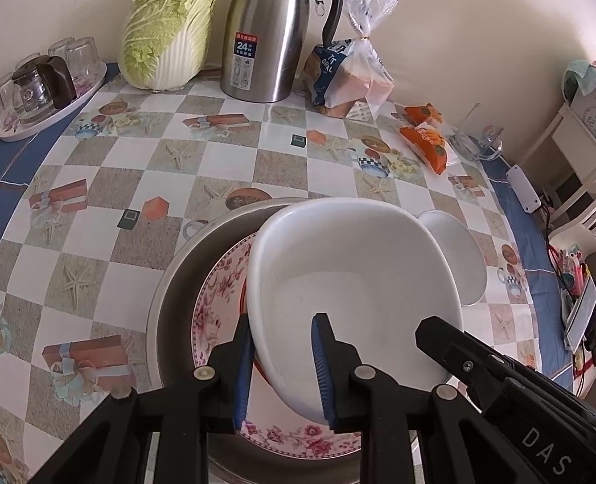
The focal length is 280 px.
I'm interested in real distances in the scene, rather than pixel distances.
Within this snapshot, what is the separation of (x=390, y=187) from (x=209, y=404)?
1.202ft

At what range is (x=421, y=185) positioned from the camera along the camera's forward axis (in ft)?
1.30

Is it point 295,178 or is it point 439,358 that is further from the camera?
point 295,178

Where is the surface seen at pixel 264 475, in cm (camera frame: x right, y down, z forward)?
(-1.8, 14.7, 12.5)

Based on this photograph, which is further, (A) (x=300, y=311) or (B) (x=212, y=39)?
(B) (x=212, y=39)

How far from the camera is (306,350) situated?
139 millimetres

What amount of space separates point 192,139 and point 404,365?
1.138ft

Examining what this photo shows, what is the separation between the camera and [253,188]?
310 mm

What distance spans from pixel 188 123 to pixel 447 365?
1.311 feet

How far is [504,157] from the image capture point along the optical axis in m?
0.61

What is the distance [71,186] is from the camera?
248mm

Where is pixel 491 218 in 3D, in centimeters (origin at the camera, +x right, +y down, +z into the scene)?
(36.1, -4.7, 41.7)

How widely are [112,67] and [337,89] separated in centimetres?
48.4

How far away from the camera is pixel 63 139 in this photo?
0.911ft

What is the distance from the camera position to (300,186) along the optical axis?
329mm

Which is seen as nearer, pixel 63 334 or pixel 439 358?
pixel 439 358

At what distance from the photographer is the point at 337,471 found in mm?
140

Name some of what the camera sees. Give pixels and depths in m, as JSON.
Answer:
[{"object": "white bowl", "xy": [354, 284], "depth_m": 0.169}]
